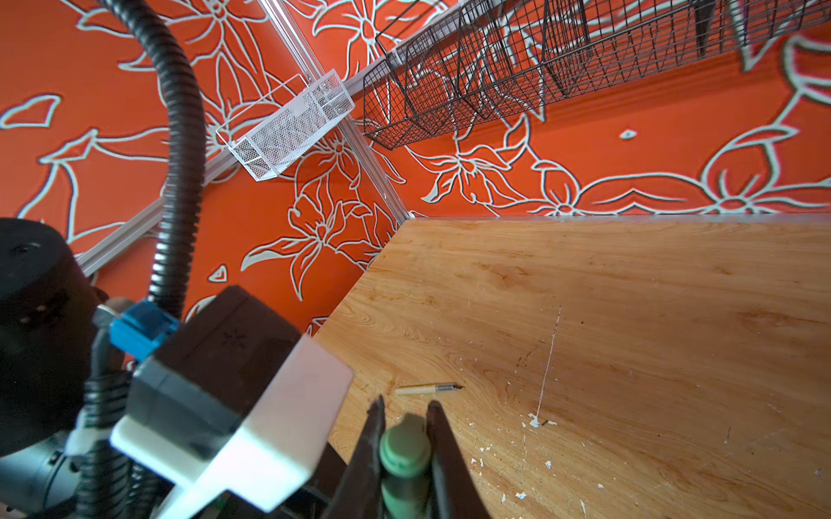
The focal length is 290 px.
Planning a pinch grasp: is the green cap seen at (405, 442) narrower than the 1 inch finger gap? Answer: Yes
